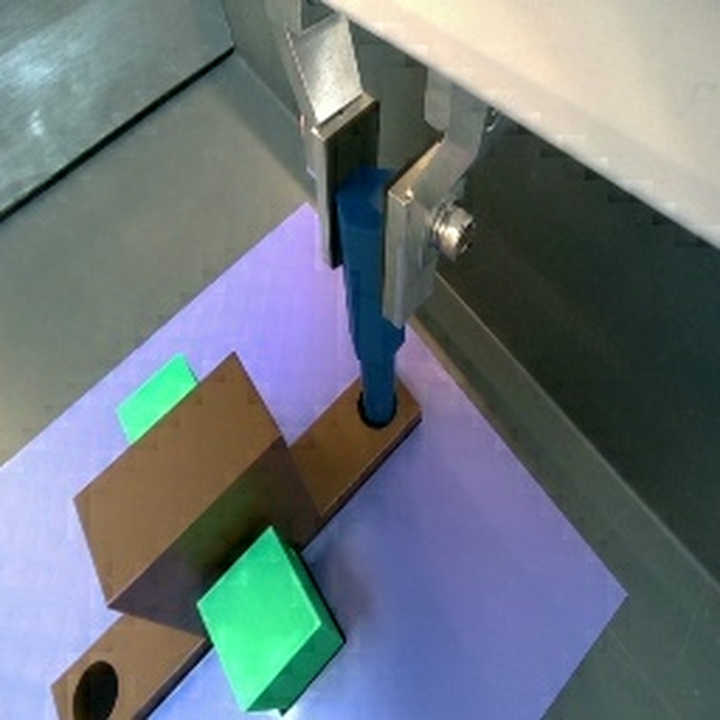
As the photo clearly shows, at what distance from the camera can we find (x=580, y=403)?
25.5cm

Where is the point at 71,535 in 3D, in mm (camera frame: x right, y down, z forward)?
(-137, 65, 213)

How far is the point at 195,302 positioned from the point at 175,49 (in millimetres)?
268

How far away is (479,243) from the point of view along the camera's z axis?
275 millimetres

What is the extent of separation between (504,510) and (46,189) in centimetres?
43.2

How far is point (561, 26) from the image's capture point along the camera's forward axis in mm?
61

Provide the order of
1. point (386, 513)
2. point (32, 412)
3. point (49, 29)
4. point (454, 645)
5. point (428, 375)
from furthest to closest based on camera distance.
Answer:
point (49, 29), point (32, 412), point (428, 375), point (386, 513), point (454, 645)

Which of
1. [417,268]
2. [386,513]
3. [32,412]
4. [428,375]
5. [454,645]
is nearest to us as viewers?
[417,268]

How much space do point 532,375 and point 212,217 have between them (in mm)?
260

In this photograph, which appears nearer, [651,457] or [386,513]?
[386,513]

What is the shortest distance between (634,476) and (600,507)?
0.022 metres

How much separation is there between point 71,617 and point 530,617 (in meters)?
0.203

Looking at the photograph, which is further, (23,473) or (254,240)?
(254,240)

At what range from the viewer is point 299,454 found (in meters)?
0.206

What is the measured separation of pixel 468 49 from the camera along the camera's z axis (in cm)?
7.2

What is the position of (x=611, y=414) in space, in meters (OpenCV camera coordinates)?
(0.143, 0.023, 0.241)

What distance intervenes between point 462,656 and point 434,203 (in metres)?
0.140

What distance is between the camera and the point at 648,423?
8.84 inches

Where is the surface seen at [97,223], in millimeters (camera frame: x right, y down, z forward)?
(-217, -87, 370)

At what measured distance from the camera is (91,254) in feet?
1.174

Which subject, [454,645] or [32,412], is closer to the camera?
[454,645]

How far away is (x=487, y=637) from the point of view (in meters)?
0.178

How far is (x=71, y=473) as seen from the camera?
0.225 m
